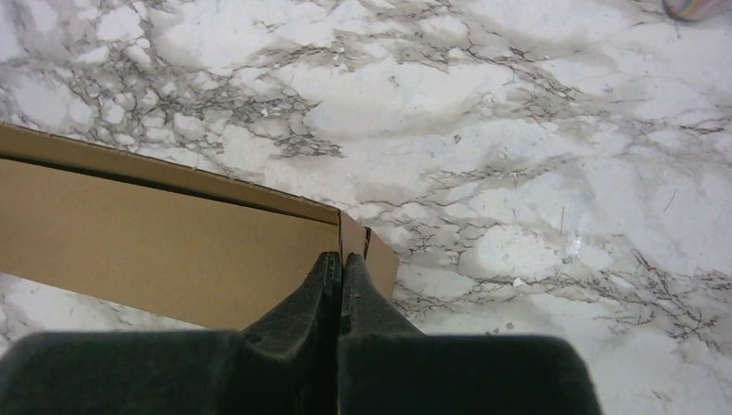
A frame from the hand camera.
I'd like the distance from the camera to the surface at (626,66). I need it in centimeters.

33.9 cm.

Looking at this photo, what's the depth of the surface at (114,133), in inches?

16.6 in.

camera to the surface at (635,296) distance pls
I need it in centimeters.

32.4 cm.

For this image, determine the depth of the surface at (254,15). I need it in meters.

0.402 m.

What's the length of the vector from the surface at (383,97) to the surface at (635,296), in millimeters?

269 mm.

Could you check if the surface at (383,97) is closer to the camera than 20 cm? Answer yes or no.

No.

